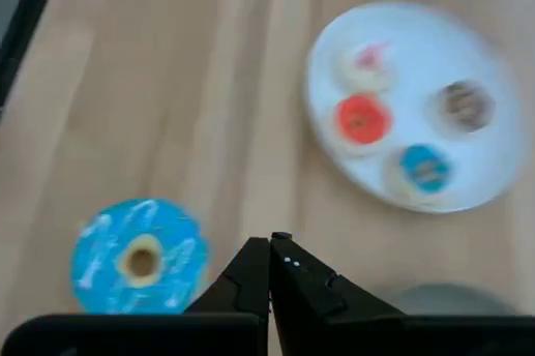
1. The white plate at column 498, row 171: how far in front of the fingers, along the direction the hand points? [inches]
approximately 6.8 in
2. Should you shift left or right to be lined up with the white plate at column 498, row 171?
right
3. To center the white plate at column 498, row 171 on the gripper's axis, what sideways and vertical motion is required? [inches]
8.4 in to the right, 1.2 in down
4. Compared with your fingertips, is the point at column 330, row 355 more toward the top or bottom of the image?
bottom
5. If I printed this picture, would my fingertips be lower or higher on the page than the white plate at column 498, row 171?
lower
